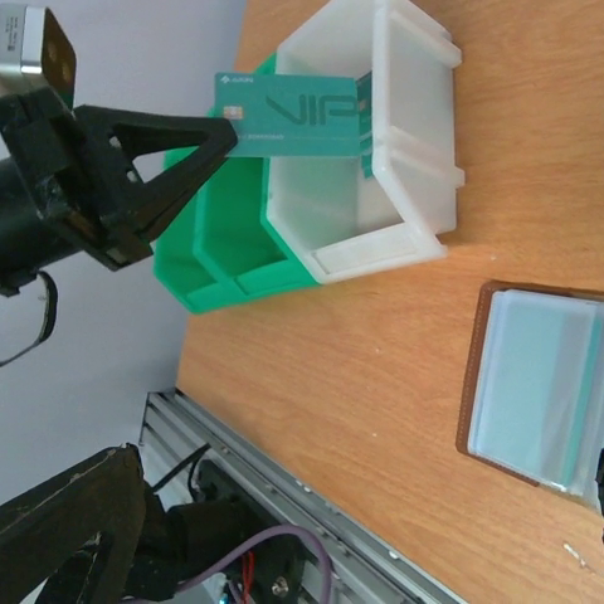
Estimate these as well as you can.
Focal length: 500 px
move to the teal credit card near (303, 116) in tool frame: 41 mm left; 41 mm up; 244 mm forward.
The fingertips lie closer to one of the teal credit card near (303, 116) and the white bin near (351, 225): the teal credit card.
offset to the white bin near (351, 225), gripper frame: 15 mm left; 49 mm down; 312 mm forward.
